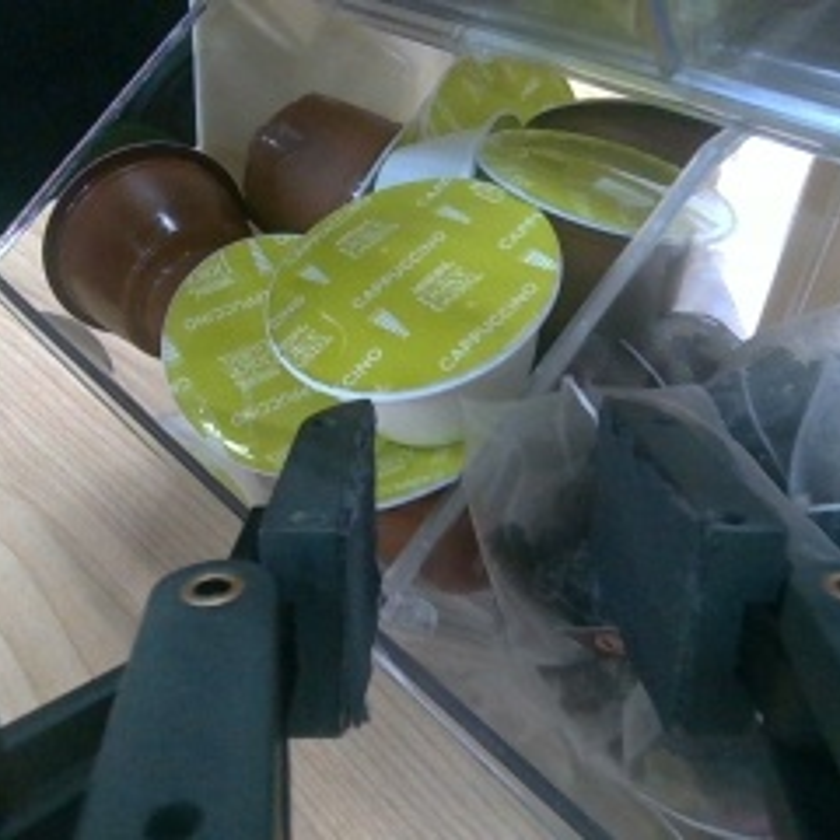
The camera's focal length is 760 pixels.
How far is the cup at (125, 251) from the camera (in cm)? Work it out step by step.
Physical size: about 5.0 cm
Opposite edges: (74, 316), (202, 154)
Apparent size = sqrt((202 - 74)^2 + (316 - 154)^2) = 206 px
Distance from the camera = focal length * physical size / apparent size = 760 * 5.0 / 206 = 18.4 cm
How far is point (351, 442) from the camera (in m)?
0.090
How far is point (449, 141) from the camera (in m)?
0.168
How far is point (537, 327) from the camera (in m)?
0.121
